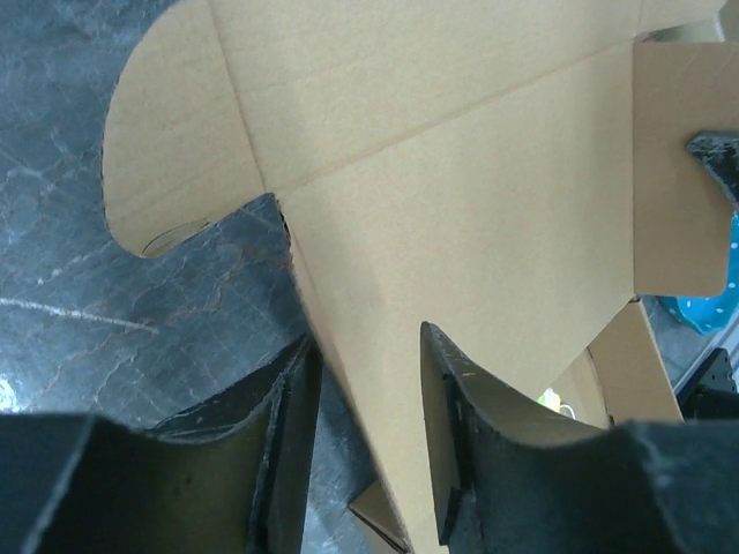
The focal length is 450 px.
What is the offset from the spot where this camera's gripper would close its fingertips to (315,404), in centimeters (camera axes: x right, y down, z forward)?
(-1.5, 1.7, -2.2)

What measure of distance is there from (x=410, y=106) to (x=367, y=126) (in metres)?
0.02

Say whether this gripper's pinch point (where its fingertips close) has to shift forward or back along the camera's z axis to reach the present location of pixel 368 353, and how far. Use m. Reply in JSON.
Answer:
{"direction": "forward", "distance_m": 0.034}

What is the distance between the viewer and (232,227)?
24.5 centimetres

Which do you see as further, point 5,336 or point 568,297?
point 568,297

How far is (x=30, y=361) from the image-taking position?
195mm

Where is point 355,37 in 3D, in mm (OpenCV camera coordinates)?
(-7, -84, 157)

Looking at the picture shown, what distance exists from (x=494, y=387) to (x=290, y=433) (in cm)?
4.3

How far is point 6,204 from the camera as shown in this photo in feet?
0.63

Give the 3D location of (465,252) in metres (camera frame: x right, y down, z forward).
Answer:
(0.042, -0.012, 0.213)

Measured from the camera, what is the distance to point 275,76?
5.60 inches

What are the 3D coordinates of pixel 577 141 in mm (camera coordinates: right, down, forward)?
(114, -78, 255)

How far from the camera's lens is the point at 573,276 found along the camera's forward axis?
11.06 inches

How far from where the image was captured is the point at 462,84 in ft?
0.63

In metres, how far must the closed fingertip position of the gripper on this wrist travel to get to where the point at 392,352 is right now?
0.04

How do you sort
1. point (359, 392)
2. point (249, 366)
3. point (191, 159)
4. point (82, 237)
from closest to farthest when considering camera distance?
1. point (191, 159)
2. point (359, 392)
3. point (82, 237)
4. point (249, 366)

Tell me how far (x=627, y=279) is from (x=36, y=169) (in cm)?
36.6

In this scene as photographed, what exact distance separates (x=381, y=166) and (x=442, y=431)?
110 millimetres

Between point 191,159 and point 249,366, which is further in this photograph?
point 249,366

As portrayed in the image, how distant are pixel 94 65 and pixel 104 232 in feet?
0.26

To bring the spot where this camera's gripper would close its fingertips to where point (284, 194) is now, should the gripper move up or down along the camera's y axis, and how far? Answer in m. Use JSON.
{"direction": "up", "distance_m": 0.047}

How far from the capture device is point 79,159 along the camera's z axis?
8.19 inches

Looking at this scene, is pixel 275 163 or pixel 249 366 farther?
pixel 249 366

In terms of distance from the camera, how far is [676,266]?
0.31 metres

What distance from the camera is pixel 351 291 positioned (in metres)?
0.17

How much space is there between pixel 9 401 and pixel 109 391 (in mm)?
37

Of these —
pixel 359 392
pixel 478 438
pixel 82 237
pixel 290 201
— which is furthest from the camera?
pixel 82 237
